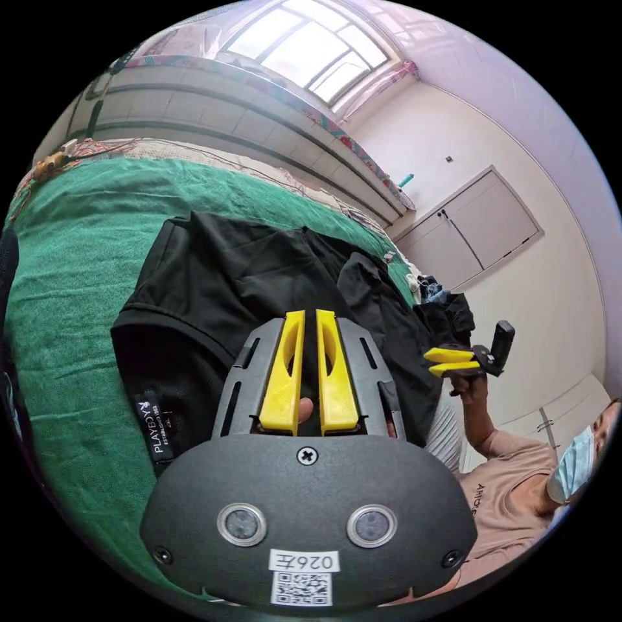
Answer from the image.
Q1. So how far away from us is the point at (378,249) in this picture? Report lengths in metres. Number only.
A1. 0.804

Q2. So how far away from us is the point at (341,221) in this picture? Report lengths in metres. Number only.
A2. 0.646

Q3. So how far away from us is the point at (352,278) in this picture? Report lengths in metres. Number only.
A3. 0.452

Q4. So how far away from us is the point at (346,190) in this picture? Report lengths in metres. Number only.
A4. 1.532

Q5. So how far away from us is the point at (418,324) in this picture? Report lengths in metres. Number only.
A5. 0.603

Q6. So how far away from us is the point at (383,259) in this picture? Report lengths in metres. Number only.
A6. 0.840

